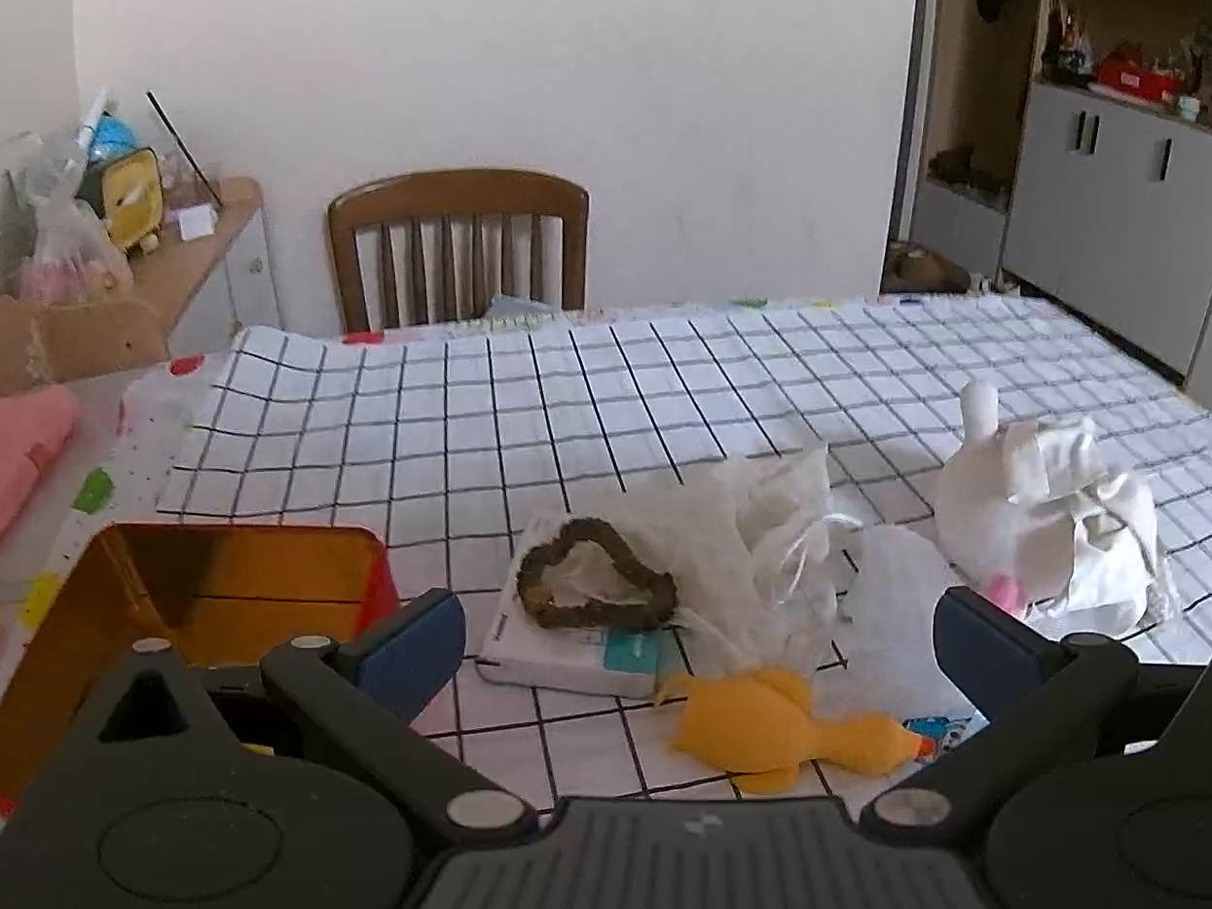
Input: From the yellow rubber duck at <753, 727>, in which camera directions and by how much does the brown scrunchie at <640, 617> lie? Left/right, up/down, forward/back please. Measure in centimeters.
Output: 5.3 cm left, 4.0 cm up and 4.4 cm forward
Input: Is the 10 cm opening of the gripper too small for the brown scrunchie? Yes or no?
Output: no
